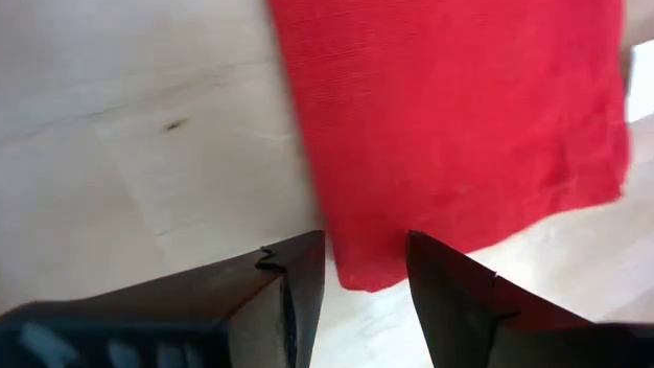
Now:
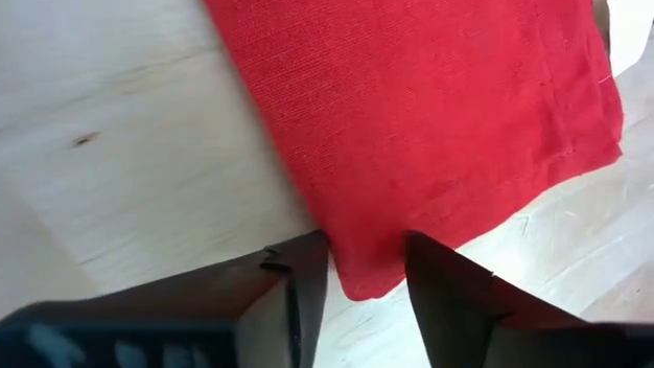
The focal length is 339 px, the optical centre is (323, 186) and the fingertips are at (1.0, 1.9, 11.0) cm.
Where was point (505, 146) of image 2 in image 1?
[515, 168]
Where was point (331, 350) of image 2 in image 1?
[357, 338]
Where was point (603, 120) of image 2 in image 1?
[611, 159]
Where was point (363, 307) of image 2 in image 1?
[387, 301]
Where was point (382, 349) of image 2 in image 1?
[402, 341]
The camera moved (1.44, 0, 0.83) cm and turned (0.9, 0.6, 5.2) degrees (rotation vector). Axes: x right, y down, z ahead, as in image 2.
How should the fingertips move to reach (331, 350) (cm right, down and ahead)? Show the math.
Same point in image 1: (357, 338)
Lens distortion: small
With the camera's turn undone = (357, 338) rotated by (-0.9, -0.6, -5.2) degrees = (368, 341)
Shift in x = 368 - 331 = 37 px
Pixels from centre = 368 - 323 = 45 px
Depth = (focal length × move right - pixels from centre × move ahead) / shift = (339 × 1.44 - 45 × 0.83) / 37 = (488.16 - 37.35) / 37 = 450.81 / 37 = 12.2 cm
Right of the camera = (x - centre x) × depth / focal length = (331 - 323) × 12.2 / 339 = 0.3 cm
Down from the camera = (y - centre y) × depth / focal length = (350 - 186) × 12.2 / 339 = 5.9 cm
Offset = (right, down, depth) - fingertips = (0.3, 5.9, 12.2) - (1.0, 1.9, 11.0) = (-0.7, 4.0, 1.2) cm
Between the fingers? no
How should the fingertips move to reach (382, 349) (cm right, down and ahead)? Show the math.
Same point in image 1: (402, 341)
Lens distortion: small
With the camera's turn undone = (402, 341) rotated by (-0.9, -0.6, -5.2) degrees = (413, 339)
Shift in x = 413 - 382 = 31 px
Pixels from centre = 413 - 323 = 90 px
Depth = (focal length × move right - pixels from centre × move ahead) / shift = (339 × 1.44 - 90 × 0.83) / 31 = (488.16 - 74.7) / 31 = 413.46 / 31 = 13.3 cm
Right of the camera = (x - centre x) × depth / focal length = (382 - 323) × 13.3 / 339 = 2.3 cm
Down from the camera = (y - centre y) × depth / focal length = (349 - 186) × 13.3 / 339 = 6.4 cm
Offset = (right, down, depth) - fingertips = (2.3, 6.4, 13.3) - (1.0, 1.9, 11.0) = (1.3, 4.5, 2.3) cm
Between the fingers? no
